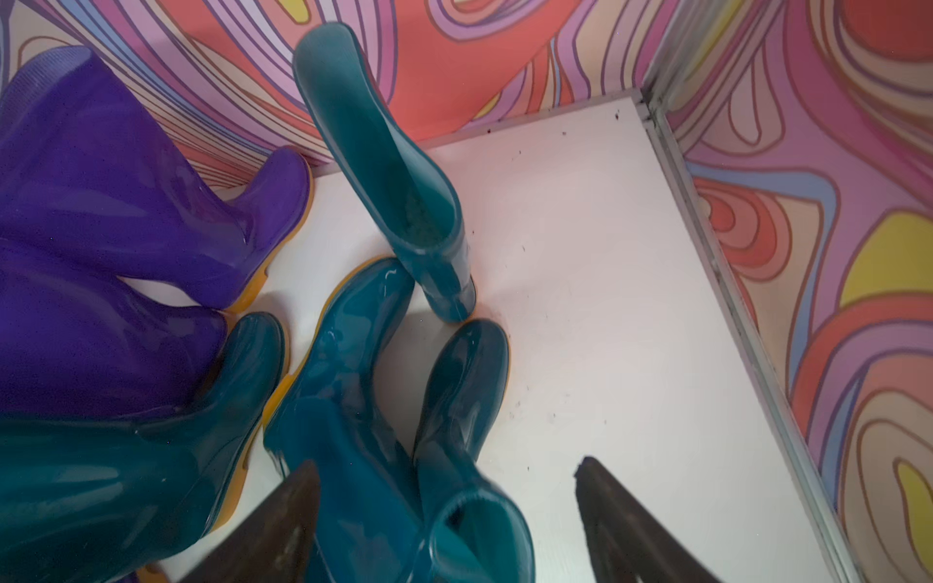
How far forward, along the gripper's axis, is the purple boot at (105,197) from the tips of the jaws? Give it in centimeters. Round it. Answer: 21 centimeters.
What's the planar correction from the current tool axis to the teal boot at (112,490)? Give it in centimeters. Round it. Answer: Left by 27 centimeters; down by 16 centimeters.
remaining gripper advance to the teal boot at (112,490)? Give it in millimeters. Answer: 103 millimeters.
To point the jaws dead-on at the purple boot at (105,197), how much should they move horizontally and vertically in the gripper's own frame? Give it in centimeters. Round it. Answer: Left by 29 centimeters; up by 3 centimeters.
